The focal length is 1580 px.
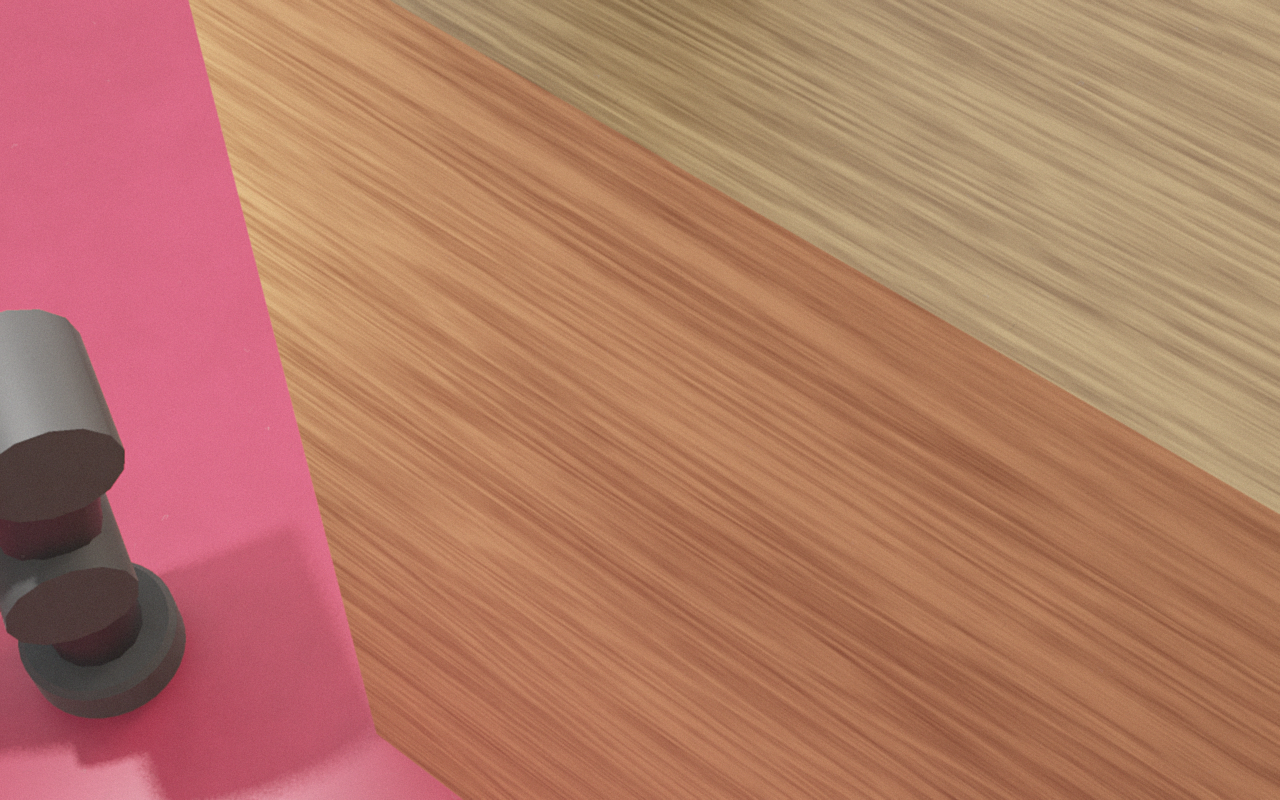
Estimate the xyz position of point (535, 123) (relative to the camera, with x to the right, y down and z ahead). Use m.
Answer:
(-0.026, -0.069, 0.395)

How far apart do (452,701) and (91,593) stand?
20.4 centimetres

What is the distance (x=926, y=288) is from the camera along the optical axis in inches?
13.93

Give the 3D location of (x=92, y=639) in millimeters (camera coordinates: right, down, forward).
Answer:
(-307, 134, 889)

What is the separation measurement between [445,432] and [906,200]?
0.243 m

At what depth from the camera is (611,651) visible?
2.002 feet

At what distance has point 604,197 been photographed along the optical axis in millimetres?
399

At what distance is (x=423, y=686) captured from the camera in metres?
0.805

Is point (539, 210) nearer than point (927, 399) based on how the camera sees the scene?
No

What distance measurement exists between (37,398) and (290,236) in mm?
255

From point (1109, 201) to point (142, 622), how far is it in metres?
0.712

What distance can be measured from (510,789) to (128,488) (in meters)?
0.352

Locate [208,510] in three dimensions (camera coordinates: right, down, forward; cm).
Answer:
(-27.6, 7.1, 101.4)

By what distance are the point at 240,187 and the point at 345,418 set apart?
118 mm

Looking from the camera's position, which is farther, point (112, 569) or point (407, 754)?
point (407, 754)

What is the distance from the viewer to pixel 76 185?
3.798 ft

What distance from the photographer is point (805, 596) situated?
48.0 cm

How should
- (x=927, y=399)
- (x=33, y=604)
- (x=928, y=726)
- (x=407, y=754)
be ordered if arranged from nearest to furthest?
1. (x=927, y=399)
2. (x=928, y=726)
3. (x=33, y=604)
4. (x=407, y=754)

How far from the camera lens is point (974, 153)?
1.237 feet

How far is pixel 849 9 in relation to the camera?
40.3cm

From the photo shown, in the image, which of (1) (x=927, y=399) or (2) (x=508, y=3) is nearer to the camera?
(1) (x=927, y=399)

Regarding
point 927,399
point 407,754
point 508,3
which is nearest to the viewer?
point 927,399

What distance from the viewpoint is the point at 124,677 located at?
35.90 inches
